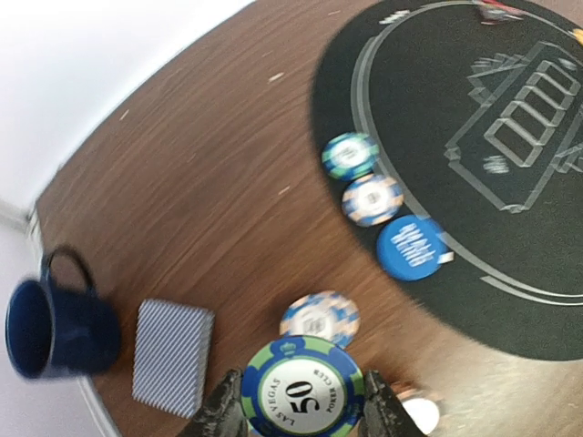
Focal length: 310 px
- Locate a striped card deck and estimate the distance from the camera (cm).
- (173, 356), 21.3 cm
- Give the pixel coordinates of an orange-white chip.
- (372, 198)
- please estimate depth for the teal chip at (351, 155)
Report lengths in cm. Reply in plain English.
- Around 24.7 cm.
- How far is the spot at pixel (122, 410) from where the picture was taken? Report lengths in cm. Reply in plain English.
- The spot at pixel (122, 410) sits about 22.2 cm away.
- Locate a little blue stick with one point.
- The camera can't see the little blue stick from here.
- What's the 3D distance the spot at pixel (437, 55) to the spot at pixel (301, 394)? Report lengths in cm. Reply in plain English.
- The distance is about 34.0 cm.
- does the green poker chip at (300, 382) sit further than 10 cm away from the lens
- nope
